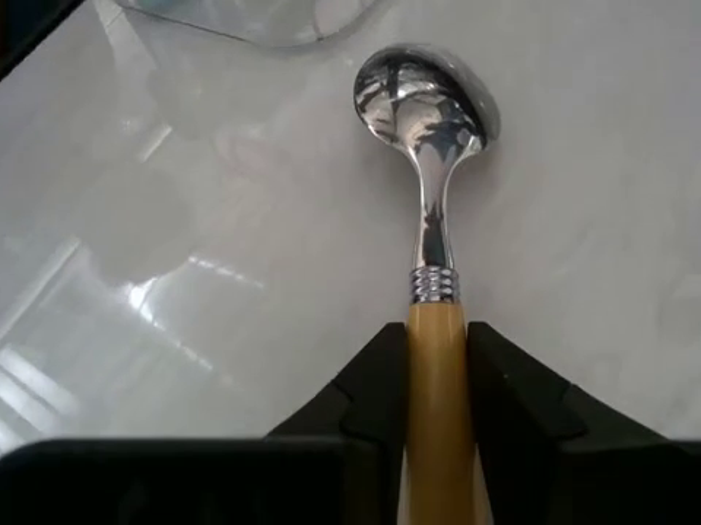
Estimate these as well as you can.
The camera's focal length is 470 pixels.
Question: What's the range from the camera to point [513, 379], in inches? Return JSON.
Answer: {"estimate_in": 3.0}

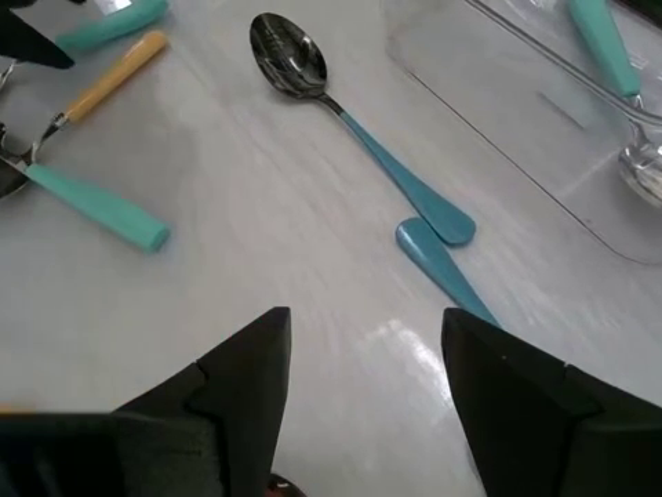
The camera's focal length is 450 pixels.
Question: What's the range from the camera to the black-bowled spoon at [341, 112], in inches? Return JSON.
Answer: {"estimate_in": 11.4}

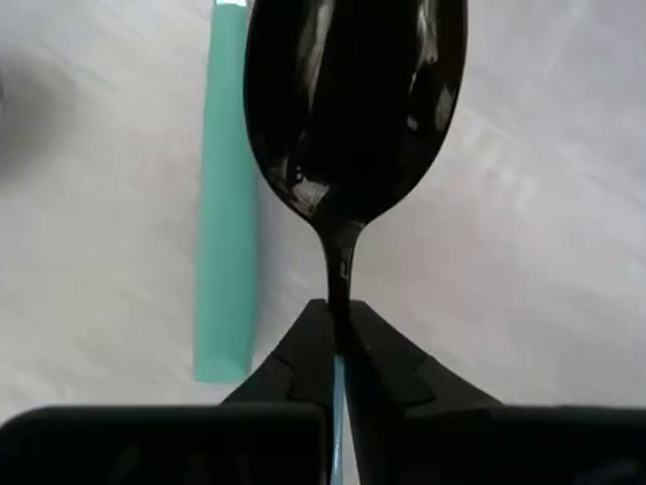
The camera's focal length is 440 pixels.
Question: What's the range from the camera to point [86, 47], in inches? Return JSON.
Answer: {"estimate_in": 5.2}

